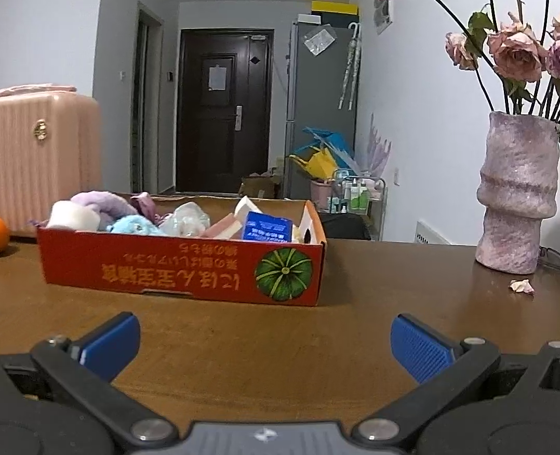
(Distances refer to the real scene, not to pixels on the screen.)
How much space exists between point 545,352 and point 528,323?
37.6cm

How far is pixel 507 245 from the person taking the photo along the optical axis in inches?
20.47

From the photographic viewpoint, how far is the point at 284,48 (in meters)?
4.45

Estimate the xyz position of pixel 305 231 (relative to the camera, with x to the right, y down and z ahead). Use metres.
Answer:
(0.036, 0.006, 0.549)

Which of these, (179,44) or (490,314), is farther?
(179,44)

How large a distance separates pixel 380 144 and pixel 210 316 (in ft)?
6.81

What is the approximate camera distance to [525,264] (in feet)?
1.68

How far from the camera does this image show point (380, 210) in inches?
82.58

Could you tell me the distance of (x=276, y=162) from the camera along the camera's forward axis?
4858mm

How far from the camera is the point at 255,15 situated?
428.7cm

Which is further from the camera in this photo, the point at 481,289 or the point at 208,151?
the point at 208,151

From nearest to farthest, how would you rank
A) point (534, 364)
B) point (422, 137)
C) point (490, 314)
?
point (534, 364) → point (490, 314) → point (422, 137)

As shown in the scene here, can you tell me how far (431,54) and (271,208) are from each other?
121.2 centimetres

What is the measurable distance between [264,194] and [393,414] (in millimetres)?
4282

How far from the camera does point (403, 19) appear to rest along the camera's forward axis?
1.72 meters

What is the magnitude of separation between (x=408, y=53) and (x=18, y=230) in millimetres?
1774

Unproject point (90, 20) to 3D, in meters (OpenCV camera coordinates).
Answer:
(-1.397, -1.544, 2.326)

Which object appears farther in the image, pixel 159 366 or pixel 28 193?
pixel 28 193

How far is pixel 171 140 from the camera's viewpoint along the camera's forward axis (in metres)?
4.57

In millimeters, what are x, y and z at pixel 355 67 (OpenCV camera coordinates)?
(613, -1282, 2880)

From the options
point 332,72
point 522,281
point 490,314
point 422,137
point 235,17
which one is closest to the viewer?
point 490,314

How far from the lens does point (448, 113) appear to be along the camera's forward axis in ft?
4.18

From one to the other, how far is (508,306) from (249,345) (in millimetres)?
322
